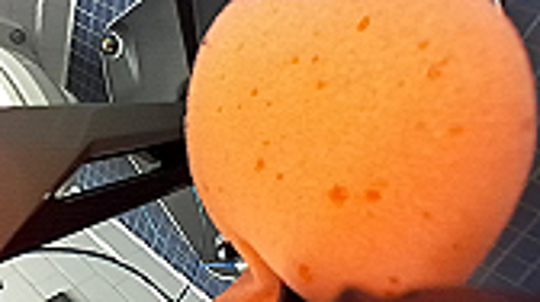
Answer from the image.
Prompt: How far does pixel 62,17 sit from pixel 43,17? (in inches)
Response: Approx. 2.5 in

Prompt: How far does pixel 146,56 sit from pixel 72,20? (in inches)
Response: Approx. 29.1 in

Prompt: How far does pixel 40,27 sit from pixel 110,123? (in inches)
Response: Approx. 43.0 in

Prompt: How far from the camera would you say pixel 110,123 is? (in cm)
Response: Approx. 19.7 cm

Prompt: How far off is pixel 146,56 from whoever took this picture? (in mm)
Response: Approx. 530 mm

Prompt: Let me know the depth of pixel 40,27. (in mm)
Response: Approx. 961 mm

